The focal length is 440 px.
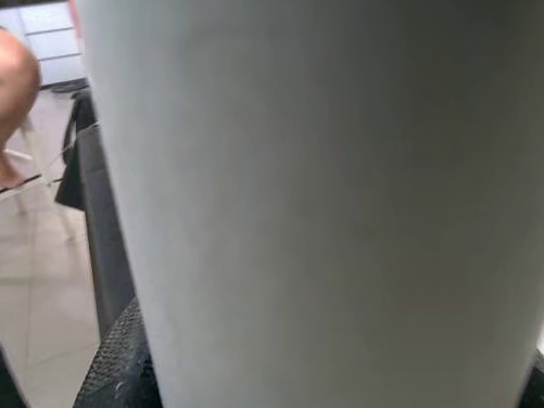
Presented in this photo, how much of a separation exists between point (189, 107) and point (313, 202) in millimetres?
16

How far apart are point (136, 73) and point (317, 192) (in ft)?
0.076

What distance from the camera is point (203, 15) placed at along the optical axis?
0.134 feet

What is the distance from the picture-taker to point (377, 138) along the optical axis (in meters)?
0.043

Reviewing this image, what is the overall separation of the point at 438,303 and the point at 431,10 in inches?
1.23

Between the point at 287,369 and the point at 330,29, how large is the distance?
0.039m

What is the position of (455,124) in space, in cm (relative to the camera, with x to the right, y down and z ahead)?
(1.8, -0.8, 4.2)

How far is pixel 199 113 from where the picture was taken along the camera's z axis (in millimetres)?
45

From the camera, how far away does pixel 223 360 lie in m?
0.056

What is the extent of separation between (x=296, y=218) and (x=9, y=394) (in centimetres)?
19.8

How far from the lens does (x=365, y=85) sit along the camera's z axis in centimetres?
4.1

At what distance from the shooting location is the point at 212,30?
4.1 cm

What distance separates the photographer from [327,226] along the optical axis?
4.7cm

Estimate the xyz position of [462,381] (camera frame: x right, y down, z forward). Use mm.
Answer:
(24, 23, 57)

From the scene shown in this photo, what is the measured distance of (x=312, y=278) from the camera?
49 millimetres

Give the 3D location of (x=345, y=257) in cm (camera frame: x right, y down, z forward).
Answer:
(0.8, 0.6, 4.8)

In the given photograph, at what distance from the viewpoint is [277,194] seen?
0.046 m
